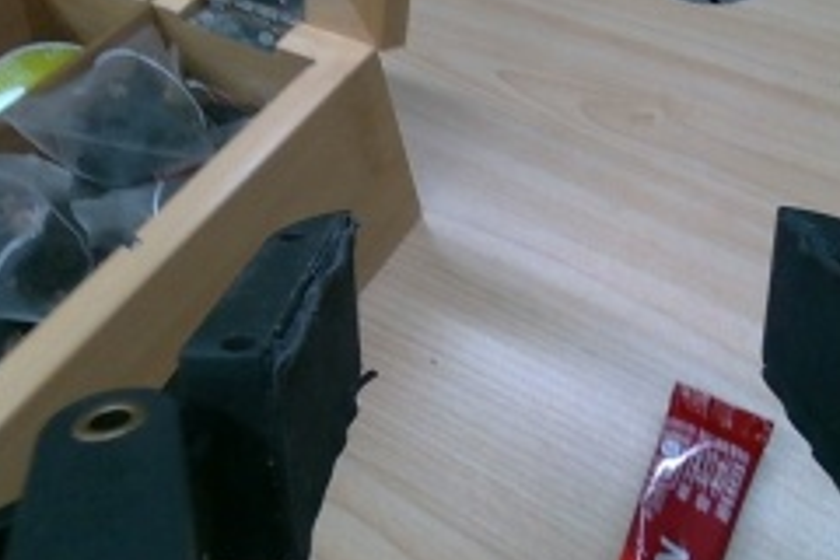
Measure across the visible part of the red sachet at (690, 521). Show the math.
Actual size ≈ 2.4 cm
Edge pixels: (637, 505), (731, 534)
Size in pixels = √((731 - 637)² + (534 - 505)²) = 98 px
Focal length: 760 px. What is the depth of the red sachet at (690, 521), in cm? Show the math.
Distance = focal length × actual size / size in pixels = 760 × 2.4 / 98 = 18.6 cm
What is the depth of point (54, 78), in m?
0.209
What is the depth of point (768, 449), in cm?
20.3
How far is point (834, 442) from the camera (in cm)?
8.4
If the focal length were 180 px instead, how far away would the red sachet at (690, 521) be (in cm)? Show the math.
Distance = focal length × actual size / size in pixels = 180 × 2.4 / 98 = 4.4 cm
